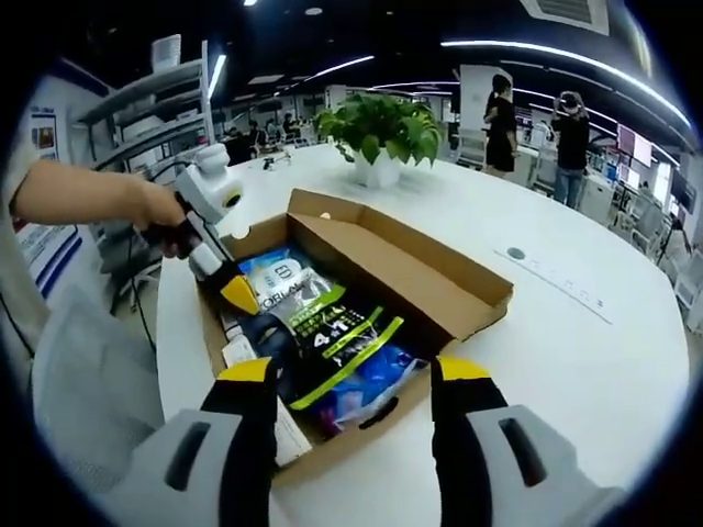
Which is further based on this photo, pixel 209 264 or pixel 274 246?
pixel 274 246

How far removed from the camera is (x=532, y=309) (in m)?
0.256

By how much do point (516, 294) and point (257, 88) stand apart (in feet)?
23.529

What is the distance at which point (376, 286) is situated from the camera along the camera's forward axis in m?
0.207

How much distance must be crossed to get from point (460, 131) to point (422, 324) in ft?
11.409

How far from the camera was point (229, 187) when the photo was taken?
8.98 inches

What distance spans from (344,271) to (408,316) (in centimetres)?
9.0

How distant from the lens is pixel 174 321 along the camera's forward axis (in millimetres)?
275

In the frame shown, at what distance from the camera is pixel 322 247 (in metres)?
0.272

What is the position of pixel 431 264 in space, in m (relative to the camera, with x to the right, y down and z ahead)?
(0.116, 0.006, 0.326)

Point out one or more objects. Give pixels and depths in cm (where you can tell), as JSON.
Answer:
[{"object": "potted plant", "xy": [385, 132], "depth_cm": 53.4}, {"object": "pouch", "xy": [330, 324], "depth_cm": 20.5}, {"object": "table", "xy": [571, 362]}]

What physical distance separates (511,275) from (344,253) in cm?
28.7

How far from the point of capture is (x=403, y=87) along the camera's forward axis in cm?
492.7

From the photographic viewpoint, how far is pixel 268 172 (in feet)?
3.264

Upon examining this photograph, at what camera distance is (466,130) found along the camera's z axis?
8.549 feet

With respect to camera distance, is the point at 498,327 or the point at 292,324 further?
the point at 498,327

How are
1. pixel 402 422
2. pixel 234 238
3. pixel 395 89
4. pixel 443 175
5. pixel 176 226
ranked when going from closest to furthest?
1. pixel 402 422
2. pixel 176 226
3. pixel 234 238
4. pixel 443 175
5. pixel 395 89

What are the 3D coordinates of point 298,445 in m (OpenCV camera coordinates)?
(-0.034, 0.117, 0.108)
